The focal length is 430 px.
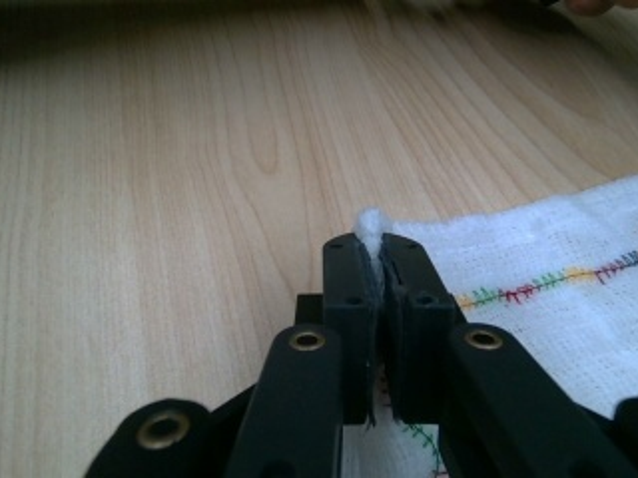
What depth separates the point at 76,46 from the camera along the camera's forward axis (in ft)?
0.538

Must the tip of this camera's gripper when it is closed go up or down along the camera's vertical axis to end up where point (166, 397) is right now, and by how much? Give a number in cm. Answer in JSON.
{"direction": "down", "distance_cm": 3.0}

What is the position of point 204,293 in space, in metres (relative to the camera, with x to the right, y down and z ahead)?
(-0.031, 0.015, 0.119)

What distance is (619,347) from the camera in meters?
0.118

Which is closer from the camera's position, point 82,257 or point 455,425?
point 455,425

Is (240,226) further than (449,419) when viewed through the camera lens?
Yes

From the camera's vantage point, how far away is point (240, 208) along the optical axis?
134 mm

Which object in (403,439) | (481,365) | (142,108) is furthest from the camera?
(142,108)

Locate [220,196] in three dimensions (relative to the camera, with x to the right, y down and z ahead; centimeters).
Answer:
(-3.0, -1.3, 13.5)

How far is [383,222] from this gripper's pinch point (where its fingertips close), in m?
0.014

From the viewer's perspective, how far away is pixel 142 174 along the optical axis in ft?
0.450

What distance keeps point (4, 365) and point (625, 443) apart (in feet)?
0.417

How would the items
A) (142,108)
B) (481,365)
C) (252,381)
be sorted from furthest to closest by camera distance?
1. (142,108)
2. (252,381)
3. (481,365)

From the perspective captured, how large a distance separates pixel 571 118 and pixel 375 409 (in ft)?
0.457

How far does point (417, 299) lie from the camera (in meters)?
0.077

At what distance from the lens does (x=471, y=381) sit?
61 mm

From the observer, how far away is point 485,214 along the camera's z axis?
0.453 feet

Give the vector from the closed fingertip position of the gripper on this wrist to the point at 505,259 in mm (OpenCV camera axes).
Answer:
(44, -2, 18)

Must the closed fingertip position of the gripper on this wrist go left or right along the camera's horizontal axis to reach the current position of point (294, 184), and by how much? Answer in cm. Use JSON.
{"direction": "left", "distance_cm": 2.1}

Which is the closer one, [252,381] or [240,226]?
[252,381]

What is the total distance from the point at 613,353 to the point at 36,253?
0.163 metres

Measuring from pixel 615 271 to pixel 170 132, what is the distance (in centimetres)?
15.0

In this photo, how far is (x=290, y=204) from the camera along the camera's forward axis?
135mm

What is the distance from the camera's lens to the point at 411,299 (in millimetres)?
76

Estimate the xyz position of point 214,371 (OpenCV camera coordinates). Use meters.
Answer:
(-0.026, 0.033, 0.109)

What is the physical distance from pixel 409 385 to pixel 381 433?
1.7 centimetres

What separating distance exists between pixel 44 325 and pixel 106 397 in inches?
1.03
